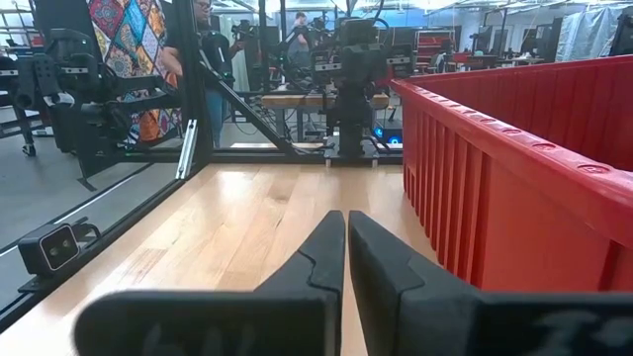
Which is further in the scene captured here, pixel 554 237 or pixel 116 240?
pixel 116 240

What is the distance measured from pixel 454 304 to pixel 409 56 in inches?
23.48

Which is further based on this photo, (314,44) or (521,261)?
(314,44)

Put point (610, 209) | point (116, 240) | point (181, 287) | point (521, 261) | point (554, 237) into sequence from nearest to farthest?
point (610, 209) → point (554, 237) → point (521, 261) → point (181, 287) → point (116, 240)

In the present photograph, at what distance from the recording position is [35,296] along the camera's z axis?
0.36 meters

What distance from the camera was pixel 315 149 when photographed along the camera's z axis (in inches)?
31.64

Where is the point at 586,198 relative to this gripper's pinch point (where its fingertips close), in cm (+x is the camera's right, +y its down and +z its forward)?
(8.4, -1.1, 0.1)

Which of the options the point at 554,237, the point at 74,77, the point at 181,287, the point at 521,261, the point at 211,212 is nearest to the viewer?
the point at 554,237

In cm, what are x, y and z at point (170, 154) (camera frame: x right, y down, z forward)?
(-37.6, -5.6, 81.5)

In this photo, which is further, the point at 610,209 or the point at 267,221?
the point at 267,221

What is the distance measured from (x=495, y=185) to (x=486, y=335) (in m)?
0.22

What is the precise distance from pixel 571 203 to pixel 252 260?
364 mm

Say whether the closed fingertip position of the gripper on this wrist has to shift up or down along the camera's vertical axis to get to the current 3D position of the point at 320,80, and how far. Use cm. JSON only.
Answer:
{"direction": "up", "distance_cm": 19.0}

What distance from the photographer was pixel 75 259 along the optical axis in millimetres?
409

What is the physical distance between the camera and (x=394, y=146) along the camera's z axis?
2.711ft

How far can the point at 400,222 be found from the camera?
50.1cm

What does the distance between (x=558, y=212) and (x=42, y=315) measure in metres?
0.47

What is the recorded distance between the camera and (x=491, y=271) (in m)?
0.25

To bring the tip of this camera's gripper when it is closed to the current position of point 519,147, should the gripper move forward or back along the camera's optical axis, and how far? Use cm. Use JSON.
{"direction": "forward", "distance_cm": 4.7}

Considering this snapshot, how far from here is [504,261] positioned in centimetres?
21.9

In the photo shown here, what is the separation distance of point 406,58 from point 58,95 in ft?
2.32

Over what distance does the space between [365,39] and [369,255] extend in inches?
22.62

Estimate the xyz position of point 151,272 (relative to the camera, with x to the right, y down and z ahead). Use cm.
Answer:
(-20.9, 12.1, 39.9)

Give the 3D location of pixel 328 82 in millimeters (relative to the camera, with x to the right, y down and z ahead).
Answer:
(21, -174, 590)

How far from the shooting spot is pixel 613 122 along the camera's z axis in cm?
58.1

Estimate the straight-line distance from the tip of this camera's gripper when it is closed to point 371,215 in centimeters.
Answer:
43.0

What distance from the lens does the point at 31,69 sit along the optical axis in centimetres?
62.2
